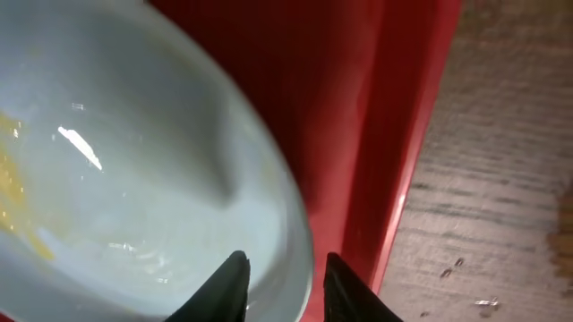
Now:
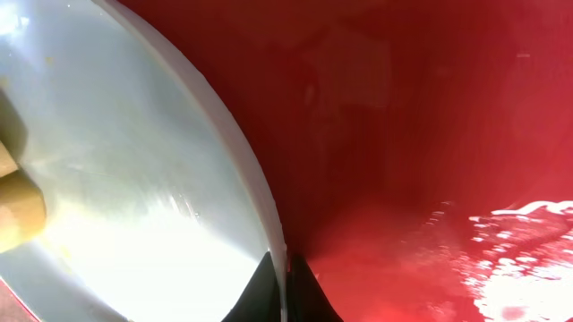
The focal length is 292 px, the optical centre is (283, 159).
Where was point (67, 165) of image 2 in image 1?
out of view
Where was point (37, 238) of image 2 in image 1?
out of view
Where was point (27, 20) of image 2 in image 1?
out of view
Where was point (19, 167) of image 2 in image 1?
out of view
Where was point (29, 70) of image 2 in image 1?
out of view
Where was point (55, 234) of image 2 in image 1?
out of view
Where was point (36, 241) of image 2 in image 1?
out of view
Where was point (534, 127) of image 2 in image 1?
out of view
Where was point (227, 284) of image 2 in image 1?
out of view
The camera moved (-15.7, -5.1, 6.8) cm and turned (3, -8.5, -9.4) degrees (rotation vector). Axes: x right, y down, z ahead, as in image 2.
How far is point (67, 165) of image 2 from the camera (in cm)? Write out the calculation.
In image 1: out of view, so can't triangulate
Depth ≈ 13.4 cm
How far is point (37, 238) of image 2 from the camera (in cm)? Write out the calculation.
In image 1: out of view, so can't triangulate
Depth ≈ 16.1 cm
